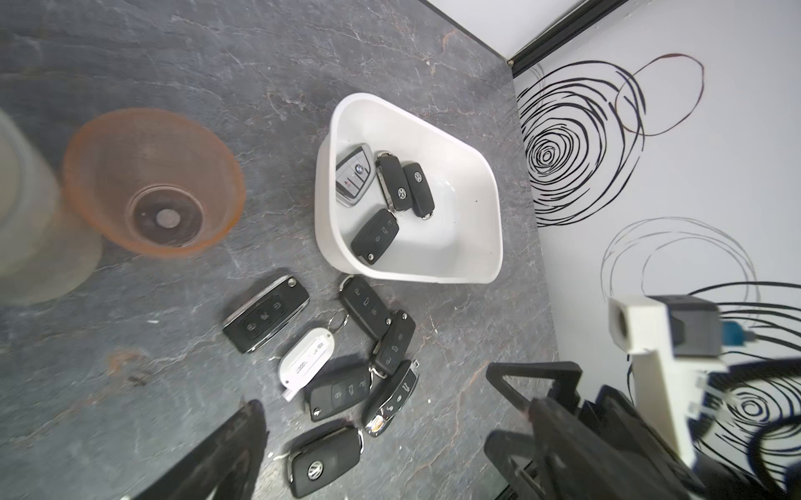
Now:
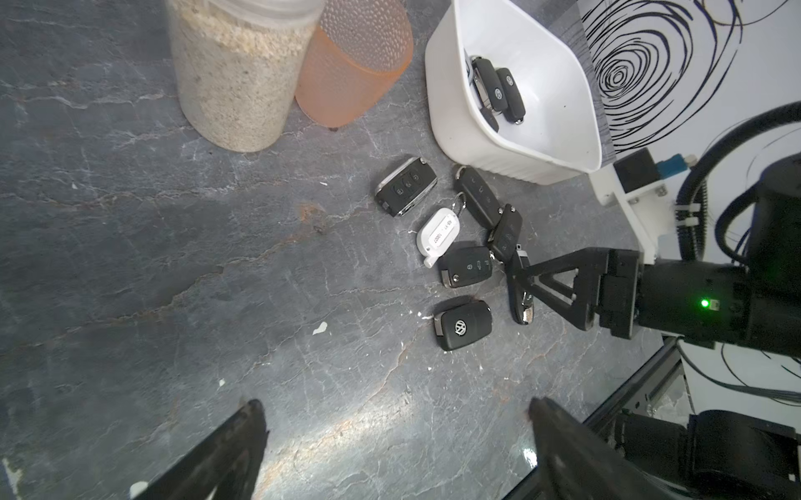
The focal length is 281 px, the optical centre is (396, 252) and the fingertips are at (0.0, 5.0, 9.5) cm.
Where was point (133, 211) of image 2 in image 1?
out of view
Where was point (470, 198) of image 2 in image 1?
[353, 312]
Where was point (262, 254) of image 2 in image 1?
[37, 429]
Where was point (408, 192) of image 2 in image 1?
[264, 325]
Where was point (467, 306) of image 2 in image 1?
[330, 438]
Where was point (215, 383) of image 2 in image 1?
out of view
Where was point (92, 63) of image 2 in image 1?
out of view
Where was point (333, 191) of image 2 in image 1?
[166, 328]
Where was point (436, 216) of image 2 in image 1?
[304, 341]
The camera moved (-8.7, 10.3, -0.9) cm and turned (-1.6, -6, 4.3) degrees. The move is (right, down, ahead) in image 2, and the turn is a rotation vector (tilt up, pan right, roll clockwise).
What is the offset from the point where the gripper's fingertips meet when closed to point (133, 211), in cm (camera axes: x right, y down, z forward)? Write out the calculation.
In image 1: out of view, so can't triangulate
Depth ≈ 15.9 cm
Right of the camera ≈ -15.0 cm
Down from the camera ≈ -2.2 cm
Offset = (right, down, depth) - fingertips = (-15.0, -2.2, 15.9) - (0.0, 5.0, 9.5) = (-15.0, -7.2, 6.4) cm
If I closed now, would that point be between the fingertips? no
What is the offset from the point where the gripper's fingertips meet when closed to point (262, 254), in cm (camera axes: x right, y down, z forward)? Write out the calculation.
In image 1: (37, 429)
Lens distortion: small
Corrected for the turn = (37, 429) rotated by (1.6, 6, -4.3) degrees = (122, 421)
Parallax in y = 421 - 254 = 167 px
Pixels from centre = 421 - 252 = 169 px
Depth = (focal length · move down - pixels from centre · move ahead) / parallax = (281 · 10.3 - 169 · (-0.9)) / 167 = (2894.3 - (-152.1)) / 167 = 3046.4 / 167 = 18.2 cm
Right of the camera = (x - centre x) · depth / focal length = (262 - 396) · 18.2 / 281 = -8.7 cm
Down from the camera = (y - centre y) · depth / focal length = (254 - 252) · 18.2 / 281 = 0.1 cm
Offset = (right, down, depth) - fingertips = (-8.7, 0.1, 18.2) - (0.0, 5.0, 9.5) = (-8.7, -4.9, 8.7) cm
If I closed now, would that point be between the fingertips? no
